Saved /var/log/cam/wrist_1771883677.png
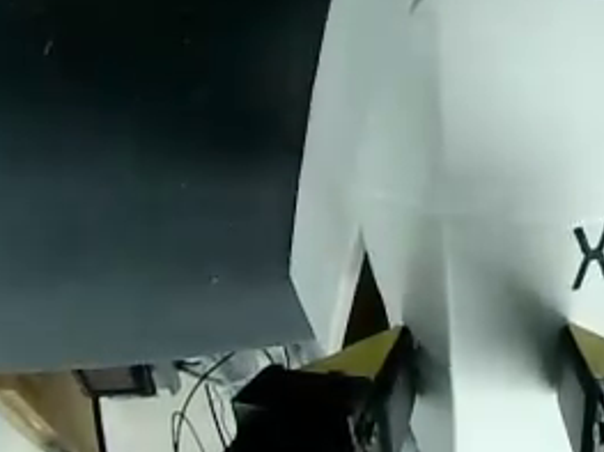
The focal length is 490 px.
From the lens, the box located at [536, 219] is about 9 cm away.
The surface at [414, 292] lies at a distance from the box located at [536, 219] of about 3 cm.
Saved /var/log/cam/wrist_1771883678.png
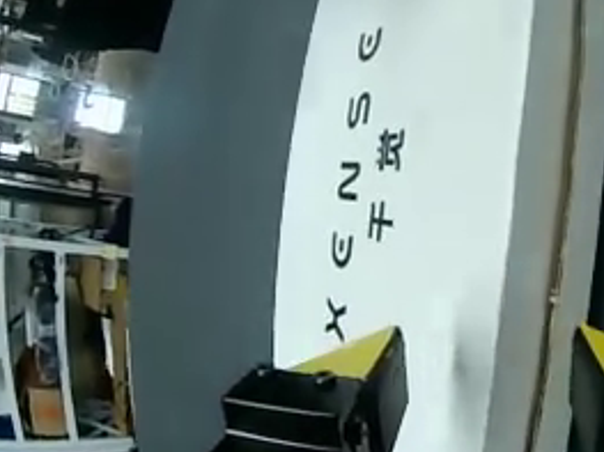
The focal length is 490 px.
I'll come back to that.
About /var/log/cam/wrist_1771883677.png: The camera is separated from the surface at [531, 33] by 8 cm.
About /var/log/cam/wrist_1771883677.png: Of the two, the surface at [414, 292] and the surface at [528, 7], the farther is the surface at [414, 292].
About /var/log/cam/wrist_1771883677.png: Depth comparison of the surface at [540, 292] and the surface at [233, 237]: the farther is the surface at [233, 237].
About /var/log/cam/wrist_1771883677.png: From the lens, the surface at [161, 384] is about 116 cm away.
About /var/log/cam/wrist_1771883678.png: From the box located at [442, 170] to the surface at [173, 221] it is 43 cm.
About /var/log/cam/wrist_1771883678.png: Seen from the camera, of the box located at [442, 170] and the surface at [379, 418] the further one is the box located at [442, 170].
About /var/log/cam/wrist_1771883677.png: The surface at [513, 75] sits 8 cm from the camera.
